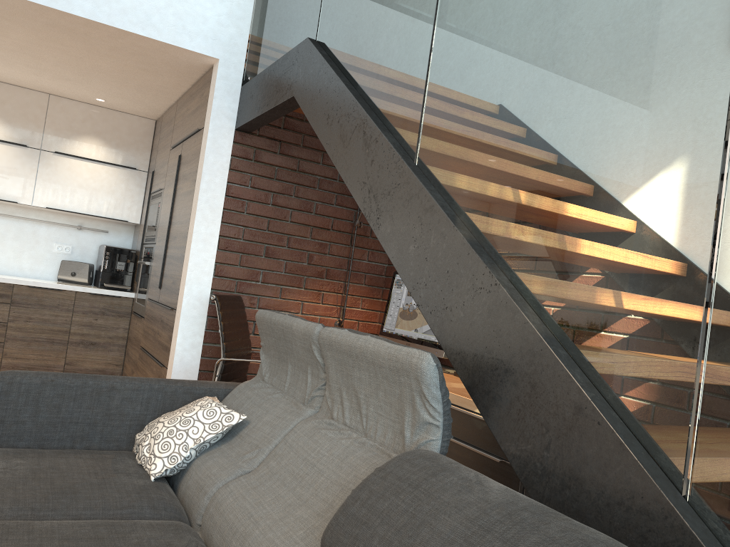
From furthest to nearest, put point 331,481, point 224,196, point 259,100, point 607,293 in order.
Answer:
1. point 224,196
2. point 259,100
3. point 331,481
4. point 607,293

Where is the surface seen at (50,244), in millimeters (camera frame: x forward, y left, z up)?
(5587, 2781, 255)

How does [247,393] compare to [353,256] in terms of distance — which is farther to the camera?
[353,256]

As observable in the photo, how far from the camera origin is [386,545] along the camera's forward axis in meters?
1.20

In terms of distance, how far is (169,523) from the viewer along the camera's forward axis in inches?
68.9

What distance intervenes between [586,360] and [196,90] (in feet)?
12.0

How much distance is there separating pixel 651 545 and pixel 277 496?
99 centimetres

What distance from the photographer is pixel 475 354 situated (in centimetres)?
159

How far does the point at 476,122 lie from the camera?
1.80 metres

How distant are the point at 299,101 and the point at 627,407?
2188mm

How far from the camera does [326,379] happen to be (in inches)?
82.3

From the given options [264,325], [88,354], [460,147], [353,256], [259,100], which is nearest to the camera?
[460,147]

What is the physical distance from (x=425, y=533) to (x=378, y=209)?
1.20m

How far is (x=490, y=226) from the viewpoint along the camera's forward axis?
168 cm

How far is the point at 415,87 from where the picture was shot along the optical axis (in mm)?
2124

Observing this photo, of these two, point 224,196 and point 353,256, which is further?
point 353,256

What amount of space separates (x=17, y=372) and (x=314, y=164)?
2365mm

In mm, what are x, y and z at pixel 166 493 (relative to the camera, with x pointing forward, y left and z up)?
(2000, 628, -696)

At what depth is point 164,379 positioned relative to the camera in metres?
2.52

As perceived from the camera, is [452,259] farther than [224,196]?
No

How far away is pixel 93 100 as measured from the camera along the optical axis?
5290 millimetres

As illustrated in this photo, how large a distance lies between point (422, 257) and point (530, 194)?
1.35ft

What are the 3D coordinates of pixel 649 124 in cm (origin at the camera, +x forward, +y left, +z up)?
(128, -58, 30)
